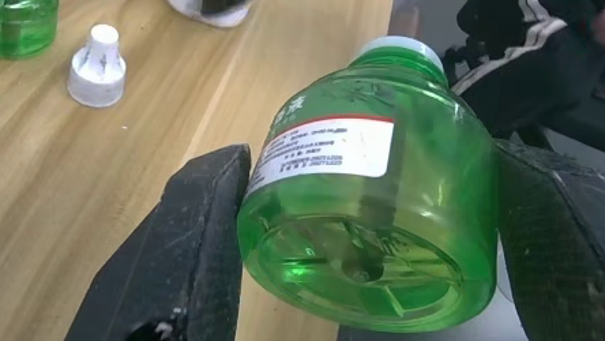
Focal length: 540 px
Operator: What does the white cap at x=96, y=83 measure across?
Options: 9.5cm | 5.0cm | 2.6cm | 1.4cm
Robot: 2.6cm
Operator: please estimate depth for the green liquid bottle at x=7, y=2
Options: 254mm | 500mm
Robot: 254mm
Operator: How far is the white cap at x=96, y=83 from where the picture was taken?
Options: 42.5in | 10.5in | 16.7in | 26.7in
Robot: 10.5in
